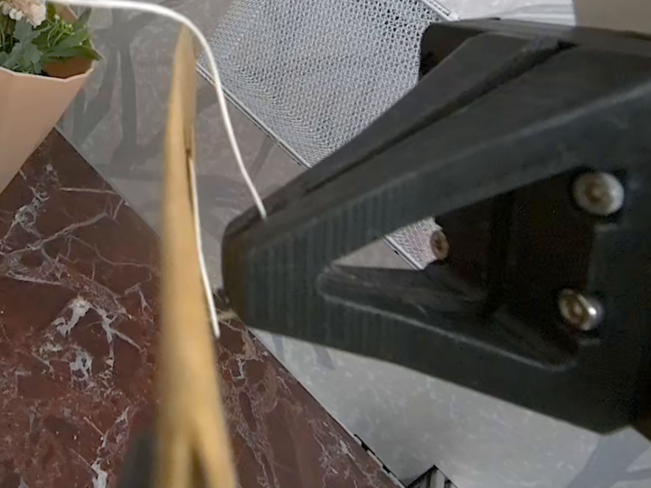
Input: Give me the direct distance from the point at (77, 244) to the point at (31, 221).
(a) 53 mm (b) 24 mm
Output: a
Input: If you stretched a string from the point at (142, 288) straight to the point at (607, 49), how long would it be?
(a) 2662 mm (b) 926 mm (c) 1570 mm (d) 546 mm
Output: d
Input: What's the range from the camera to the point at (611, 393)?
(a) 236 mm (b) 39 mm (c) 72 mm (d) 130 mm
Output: d
